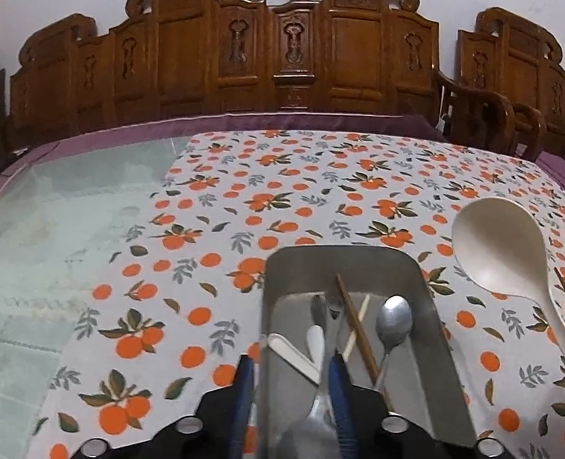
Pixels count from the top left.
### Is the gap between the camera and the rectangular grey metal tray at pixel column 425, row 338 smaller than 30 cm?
yes

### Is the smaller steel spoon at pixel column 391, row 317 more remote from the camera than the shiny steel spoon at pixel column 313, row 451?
yes

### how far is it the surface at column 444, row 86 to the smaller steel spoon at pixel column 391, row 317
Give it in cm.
approx. 113.9 cm

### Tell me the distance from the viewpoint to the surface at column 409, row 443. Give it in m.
approx. 0.058 m

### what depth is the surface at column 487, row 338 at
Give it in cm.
approx. 23.6 cm

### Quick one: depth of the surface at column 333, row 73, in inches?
approx. 46.0 in

